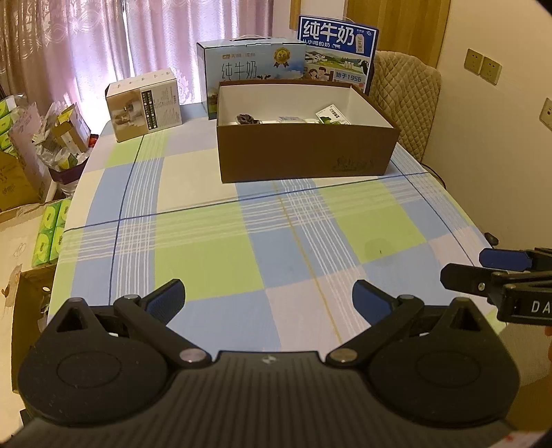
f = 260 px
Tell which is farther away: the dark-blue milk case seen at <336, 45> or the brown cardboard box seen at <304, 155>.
Looks like the dark-blue milk case.

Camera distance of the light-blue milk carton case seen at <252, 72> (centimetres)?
I'd estimate 58.1cm.

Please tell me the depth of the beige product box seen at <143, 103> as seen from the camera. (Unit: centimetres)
Its depth is about 52.3cm.

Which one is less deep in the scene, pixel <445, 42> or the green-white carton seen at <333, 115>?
The green-white carton seen at <333, 115>, I think.

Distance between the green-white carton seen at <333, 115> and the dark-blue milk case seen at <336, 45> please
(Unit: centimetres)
23.7cm

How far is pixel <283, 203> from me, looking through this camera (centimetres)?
Looks like 44.2cm.

